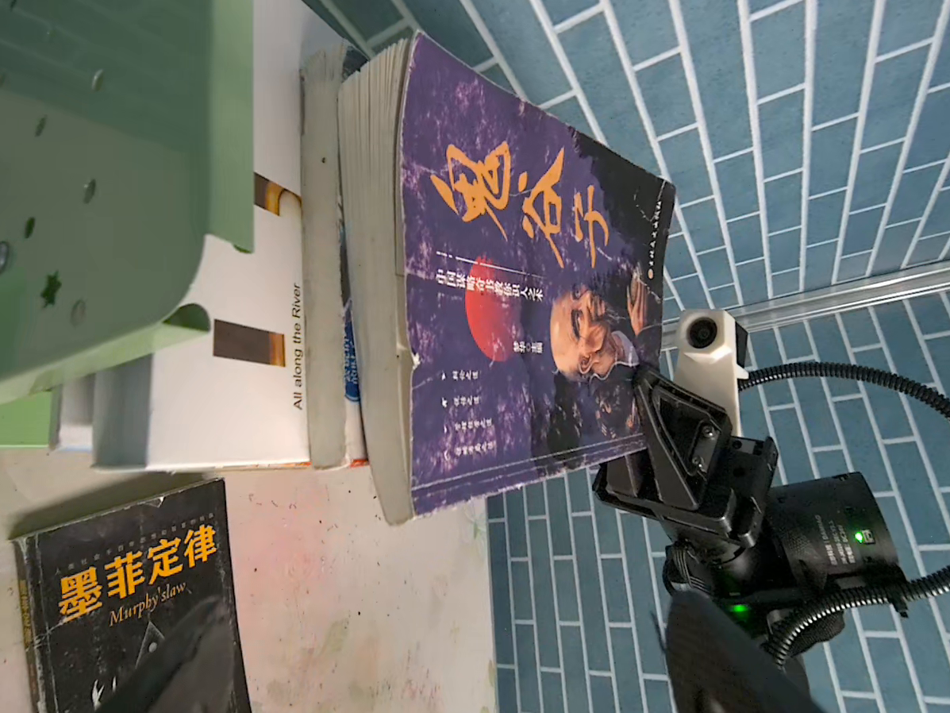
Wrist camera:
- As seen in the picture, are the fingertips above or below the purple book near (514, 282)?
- below
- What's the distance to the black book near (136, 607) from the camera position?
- 40.1 cm
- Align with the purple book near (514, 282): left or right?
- right
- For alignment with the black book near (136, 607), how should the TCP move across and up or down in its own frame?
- left 23.0 cm, down 27.8 cm
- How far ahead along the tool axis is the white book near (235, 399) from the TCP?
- 7.0 cm
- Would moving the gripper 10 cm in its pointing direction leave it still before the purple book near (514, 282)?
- yes
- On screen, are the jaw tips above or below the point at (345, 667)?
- above
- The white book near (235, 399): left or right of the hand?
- left
